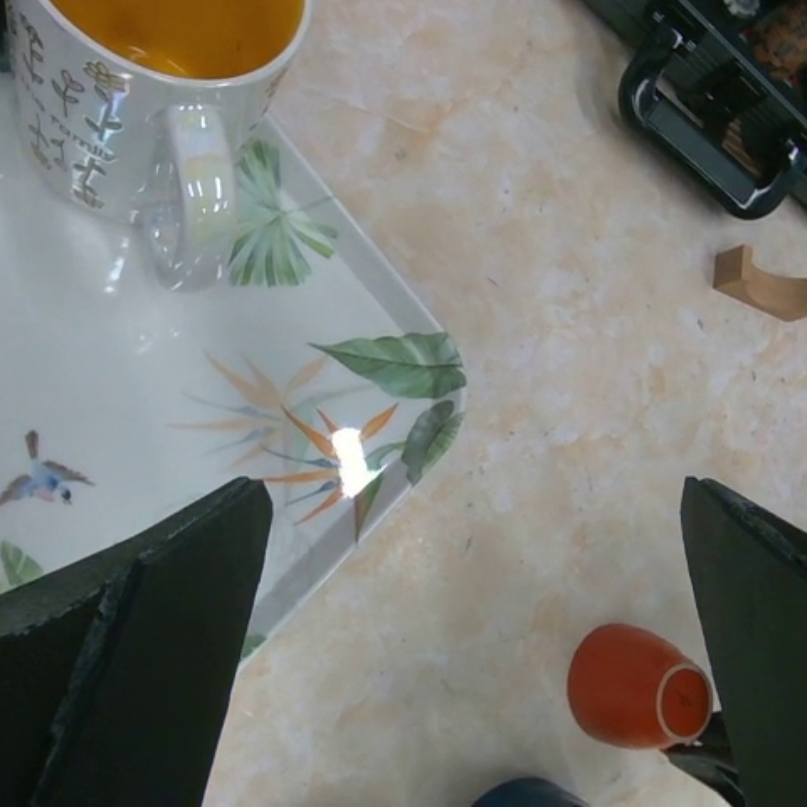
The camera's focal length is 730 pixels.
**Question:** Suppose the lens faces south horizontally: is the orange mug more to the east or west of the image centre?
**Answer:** west

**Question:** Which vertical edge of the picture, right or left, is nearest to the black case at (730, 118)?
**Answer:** right

